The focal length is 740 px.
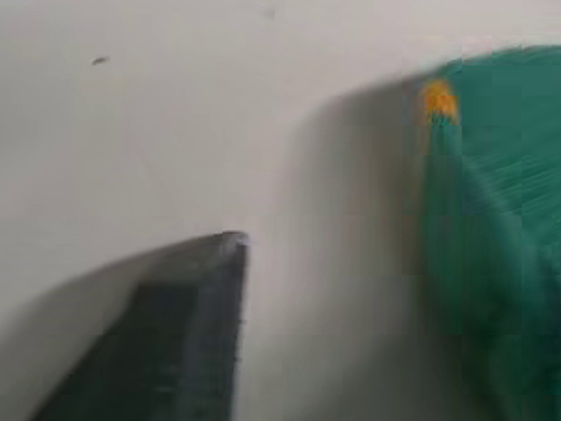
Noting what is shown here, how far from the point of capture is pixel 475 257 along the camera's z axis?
99 mm

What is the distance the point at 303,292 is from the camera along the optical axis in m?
0.107

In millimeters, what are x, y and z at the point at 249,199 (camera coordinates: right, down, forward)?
(-4, -2, 107)

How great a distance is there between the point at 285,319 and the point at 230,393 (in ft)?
0.071

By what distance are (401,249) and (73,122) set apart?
54mm

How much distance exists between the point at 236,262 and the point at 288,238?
0.015 meters

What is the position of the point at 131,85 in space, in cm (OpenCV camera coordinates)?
(-2.0, -1.7, 10.3)

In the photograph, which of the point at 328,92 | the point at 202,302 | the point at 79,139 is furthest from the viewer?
the point at 328,92

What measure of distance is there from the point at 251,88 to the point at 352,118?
1.9 centimetres

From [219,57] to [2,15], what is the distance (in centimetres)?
3.1

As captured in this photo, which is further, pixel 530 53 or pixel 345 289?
pixel 530 53

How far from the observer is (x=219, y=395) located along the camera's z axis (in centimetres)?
7.7

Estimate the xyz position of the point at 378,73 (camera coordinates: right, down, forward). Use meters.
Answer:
(0.018, -0.025, 0.131)

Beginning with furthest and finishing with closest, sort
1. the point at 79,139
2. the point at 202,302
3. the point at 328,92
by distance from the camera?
the point at 328,92, the point at 79,139, the point at 202,302

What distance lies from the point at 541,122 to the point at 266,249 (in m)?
0.058

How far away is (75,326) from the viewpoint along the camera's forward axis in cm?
9.1

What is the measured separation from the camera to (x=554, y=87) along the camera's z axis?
0.445 feet

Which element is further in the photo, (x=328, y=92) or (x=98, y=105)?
(x=328, y=92)

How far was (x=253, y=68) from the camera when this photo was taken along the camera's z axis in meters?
0.115

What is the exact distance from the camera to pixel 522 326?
9.5 centimetres

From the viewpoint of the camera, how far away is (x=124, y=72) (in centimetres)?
10.3

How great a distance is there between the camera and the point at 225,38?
0.114 meters
